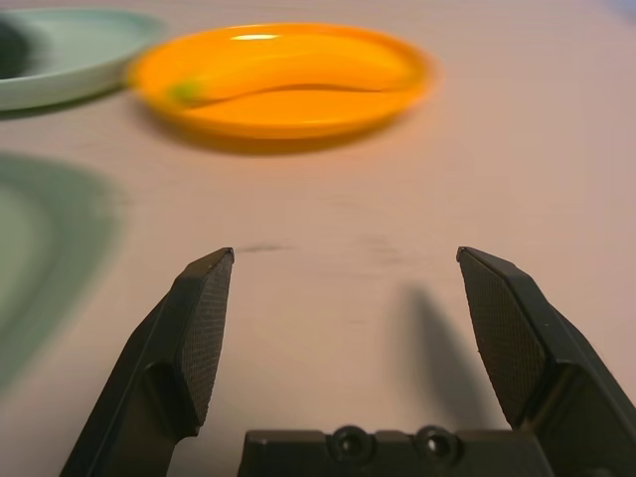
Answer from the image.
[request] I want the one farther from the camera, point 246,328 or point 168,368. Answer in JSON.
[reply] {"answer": "point 246,328"}
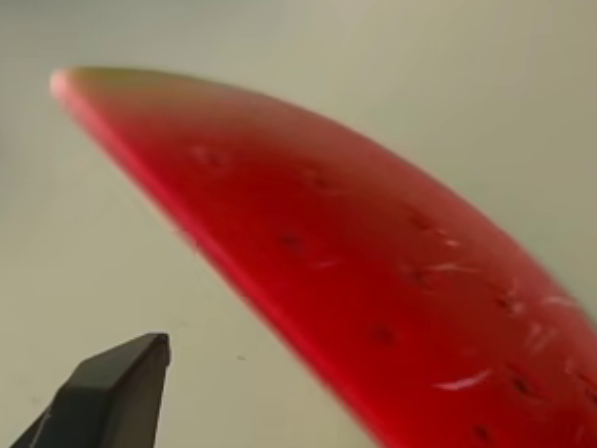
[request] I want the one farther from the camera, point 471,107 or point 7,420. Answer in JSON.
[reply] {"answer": "point 7,420"}
